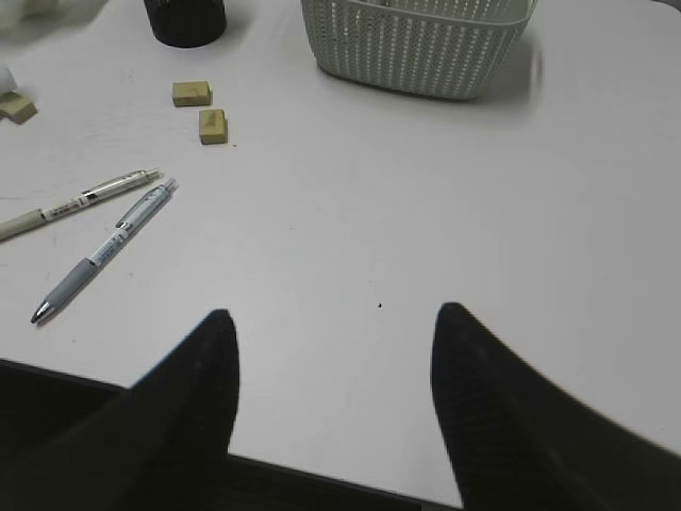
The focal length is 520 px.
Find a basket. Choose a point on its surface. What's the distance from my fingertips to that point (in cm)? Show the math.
Where the fingertips would meet: at (337, 345), depth ≈ 12.1 cm
Basket: at (441, 48), depth ≈ 44.3 cm
Forward = object depth − fingertip depth = 44.3 − 12.1 = 32.2 cm
Right of the fingertips ≈ 8.4 cm
Down from the fingertips ≈ -18.3 cm
Total distance = √(forward² + right² + down²) = √(32.2² + 8.4² + (-18.3)²) = 38.0 cm
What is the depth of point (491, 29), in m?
0.420
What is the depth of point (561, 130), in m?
0.477
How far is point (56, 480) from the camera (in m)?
0.060
